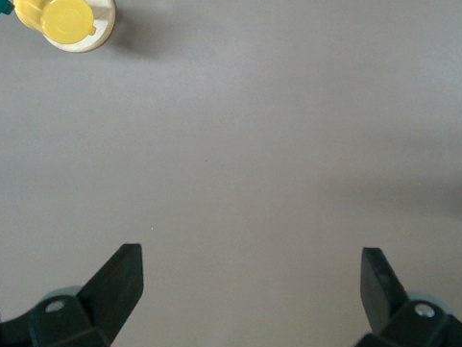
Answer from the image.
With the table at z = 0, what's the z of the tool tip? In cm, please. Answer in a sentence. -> The fingertips are 45.6 cm off the table.
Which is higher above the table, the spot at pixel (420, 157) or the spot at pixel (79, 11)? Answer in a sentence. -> The one that's higher is the spot at pixel (79, 11).
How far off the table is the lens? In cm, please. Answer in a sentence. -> The lens's height over the table is 61.4 cm.
